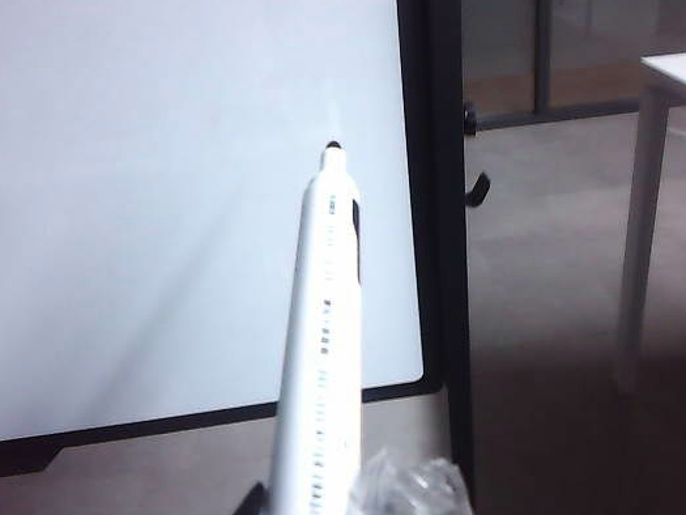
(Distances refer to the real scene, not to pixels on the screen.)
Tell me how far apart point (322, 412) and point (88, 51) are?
1.121 feet

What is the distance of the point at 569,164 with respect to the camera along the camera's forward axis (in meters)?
2.66

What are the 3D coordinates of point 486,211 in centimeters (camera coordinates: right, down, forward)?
(57.8, -18.7, 236.3)

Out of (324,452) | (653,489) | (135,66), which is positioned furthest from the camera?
(653,489)

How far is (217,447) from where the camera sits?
4.897 ft

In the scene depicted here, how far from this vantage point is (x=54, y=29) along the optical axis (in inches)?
14.16

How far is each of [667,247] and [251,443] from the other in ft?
5.00

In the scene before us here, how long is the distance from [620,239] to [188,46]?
2.01 meters

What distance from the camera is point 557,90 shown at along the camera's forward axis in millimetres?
2901

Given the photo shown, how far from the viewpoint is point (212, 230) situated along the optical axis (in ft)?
1.42

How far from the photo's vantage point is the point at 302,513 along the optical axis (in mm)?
82

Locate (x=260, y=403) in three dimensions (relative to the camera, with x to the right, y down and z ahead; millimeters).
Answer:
(-71, 126, 515)

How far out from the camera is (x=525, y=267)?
1999 mm

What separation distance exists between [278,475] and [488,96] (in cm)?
302.2

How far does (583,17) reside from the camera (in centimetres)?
273.1

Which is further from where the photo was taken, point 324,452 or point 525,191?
point 525,191

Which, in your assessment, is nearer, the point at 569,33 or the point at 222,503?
the point at 222,503

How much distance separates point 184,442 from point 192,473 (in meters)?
0.12

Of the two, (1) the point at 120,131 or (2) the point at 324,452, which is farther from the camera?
(1) the point at 120,131

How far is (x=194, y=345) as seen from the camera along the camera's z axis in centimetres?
48.1

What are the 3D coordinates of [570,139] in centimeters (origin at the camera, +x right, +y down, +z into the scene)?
(113.7, -59.2, 293.3)

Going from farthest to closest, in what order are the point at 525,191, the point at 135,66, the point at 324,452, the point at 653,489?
the point at 525,191 > the point at 653,489 > the point at 135,66 > the point at 324,452

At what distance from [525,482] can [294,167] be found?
3.616 feet
